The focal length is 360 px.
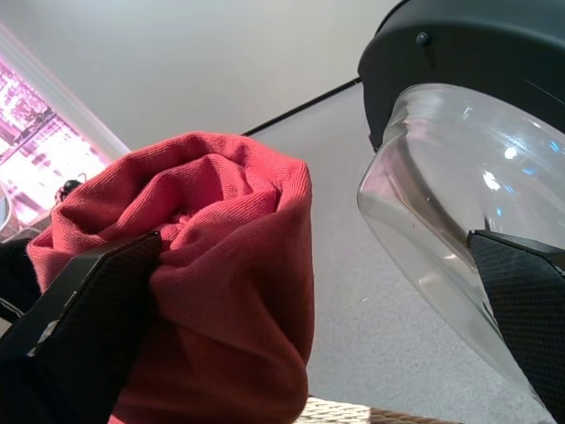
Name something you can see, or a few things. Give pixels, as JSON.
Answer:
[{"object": "glass door", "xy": [468, 191]}]

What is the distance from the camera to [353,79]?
5.145ft

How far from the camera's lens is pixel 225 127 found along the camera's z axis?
1933mm

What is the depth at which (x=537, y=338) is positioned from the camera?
8.2 cm

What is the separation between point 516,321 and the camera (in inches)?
3.51

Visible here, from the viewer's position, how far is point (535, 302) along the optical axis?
81mm
